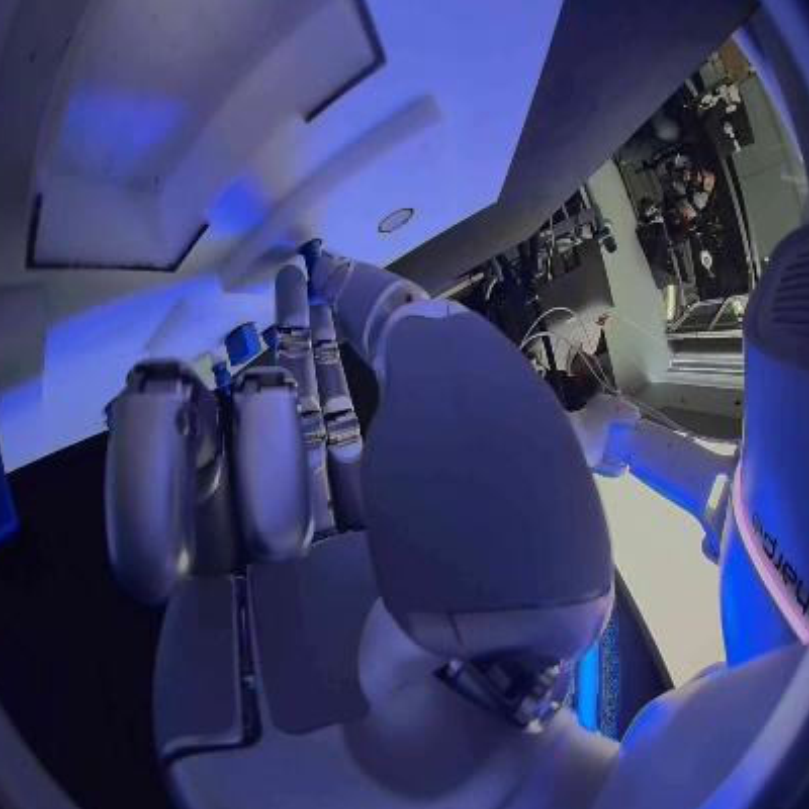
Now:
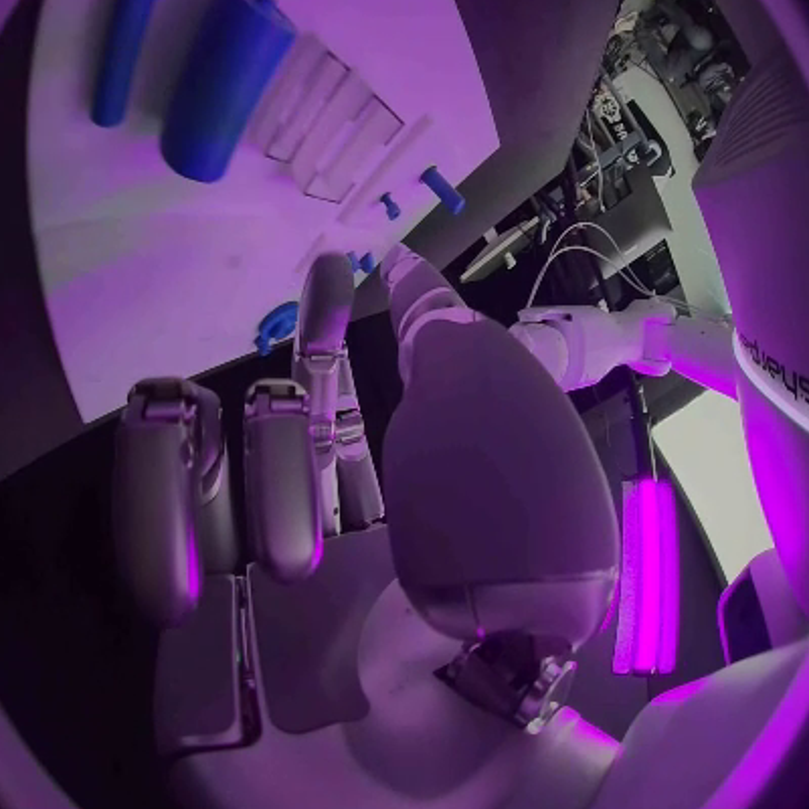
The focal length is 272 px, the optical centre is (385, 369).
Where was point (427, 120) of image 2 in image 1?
[431, 108]
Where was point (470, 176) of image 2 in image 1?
[446, 230]
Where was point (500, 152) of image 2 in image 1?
[492, 208]
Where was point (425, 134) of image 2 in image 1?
[418, 139]
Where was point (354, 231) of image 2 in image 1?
[255, 293]
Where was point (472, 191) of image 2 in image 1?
[440, 247]
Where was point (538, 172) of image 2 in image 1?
[510, 236]
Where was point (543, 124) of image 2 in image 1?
[546, 185]
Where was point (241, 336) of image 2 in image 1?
[89, 416]
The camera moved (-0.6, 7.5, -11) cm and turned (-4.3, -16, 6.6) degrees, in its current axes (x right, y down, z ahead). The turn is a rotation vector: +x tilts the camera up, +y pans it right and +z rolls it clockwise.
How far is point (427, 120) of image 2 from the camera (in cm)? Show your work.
Match in image 1: (431, 108)
Lens distortion: too large to triangulate
Estimated depth: about 17.7 cm
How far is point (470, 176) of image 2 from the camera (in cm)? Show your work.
Match in image 1: (446, 230)
Lens distortion: too large to triangulate
Estimated depth: about 32.4 cm
